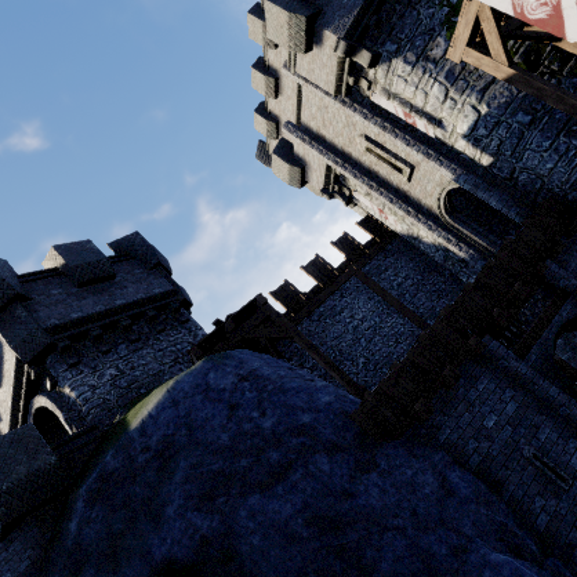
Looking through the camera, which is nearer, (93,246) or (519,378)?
(519,378)

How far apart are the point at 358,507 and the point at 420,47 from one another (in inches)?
529

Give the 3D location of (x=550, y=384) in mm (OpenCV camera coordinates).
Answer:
(5711, 2070, 9369)

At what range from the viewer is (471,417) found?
9199 mm

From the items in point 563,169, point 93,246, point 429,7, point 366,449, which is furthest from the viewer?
point 93,246

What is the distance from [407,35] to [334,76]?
2.90 m

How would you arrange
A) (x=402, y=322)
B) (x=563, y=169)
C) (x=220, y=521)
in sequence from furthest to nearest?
(x=402, y=322) > (x=563, y=169) > (x=220, y=521)

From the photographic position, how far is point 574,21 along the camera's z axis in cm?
833

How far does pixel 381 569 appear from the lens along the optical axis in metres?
6.84

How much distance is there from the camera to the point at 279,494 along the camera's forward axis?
807 cm

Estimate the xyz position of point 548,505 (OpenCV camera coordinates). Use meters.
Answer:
(4.99, 4.13, 8.33)

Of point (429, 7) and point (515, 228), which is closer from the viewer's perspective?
point (429, 7)

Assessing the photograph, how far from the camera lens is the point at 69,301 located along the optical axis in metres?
14.6

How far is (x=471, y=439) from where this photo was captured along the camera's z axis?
8.97 m

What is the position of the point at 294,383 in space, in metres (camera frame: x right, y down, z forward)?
(0.18, 2.17, 10.40)

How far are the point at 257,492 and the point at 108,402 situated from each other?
21.6 ft

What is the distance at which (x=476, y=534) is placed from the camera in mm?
7214

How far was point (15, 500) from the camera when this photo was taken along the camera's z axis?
9820 millimetres

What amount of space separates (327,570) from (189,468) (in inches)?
132

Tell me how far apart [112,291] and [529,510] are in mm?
13531

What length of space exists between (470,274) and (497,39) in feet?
31.6

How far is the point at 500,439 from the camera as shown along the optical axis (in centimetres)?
897

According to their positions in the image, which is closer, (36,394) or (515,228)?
(36,394)
